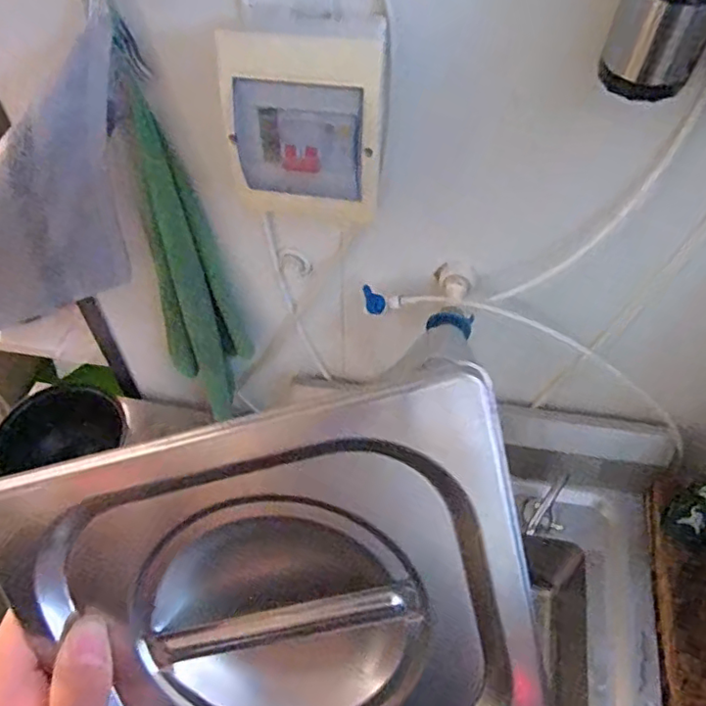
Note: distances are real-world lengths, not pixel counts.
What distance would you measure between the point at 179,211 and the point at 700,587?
0.749 metres

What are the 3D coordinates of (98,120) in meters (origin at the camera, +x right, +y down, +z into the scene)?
(-0.235, -0.207, 0.557)

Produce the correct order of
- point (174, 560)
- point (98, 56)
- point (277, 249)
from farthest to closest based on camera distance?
point (277, 249) > point (98, 56) > point (174, 560)

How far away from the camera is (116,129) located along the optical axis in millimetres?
575

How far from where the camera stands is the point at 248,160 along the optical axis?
506 mm

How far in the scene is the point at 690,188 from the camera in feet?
1.777

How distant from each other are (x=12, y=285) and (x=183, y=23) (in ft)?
1.008

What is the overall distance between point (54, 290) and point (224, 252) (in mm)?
191

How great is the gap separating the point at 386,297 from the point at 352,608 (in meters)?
0.489

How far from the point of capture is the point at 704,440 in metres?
0.737

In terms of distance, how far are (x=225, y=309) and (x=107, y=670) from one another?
54.9 centimetres

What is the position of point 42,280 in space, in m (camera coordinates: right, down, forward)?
(-0.334, -0.073, 0.627)

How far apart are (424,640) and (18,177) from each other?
537mm

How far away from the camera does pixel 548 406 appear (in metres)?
0.766

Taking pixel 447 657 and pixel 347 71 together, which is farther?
pixel 347 71

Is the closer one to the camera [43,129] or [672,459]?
[43,129]

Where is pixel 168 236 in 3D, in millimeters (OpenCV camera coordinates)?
(-203, -122, 653)

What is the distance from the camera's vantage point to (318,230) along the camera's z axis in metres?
0.654

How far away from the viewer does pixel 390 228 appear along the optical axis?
0.623 m

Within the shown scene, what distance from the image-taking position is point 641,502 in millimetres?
770

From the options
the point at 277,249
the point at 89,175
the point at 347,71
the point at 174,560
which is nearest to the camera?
the point at 174,560

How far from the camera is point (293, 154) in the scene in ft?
1.637

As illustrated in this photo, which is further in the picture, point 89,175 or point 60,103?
point 89,175
